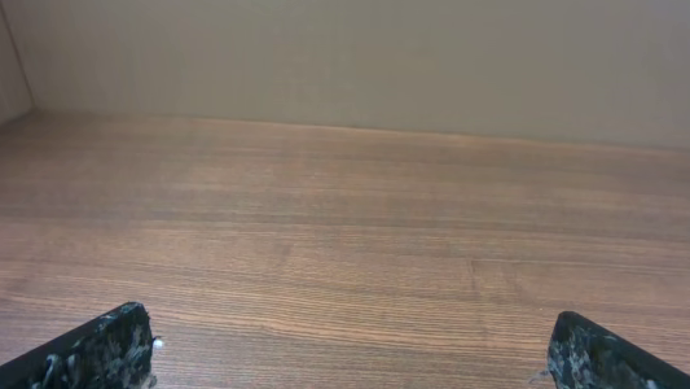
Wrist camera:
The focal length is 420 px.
beige wall (x, y) - (x=382, y=23)
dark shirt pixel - not in the image
estimated depth of the surface at (x=629, y=23) - 52 centimetres
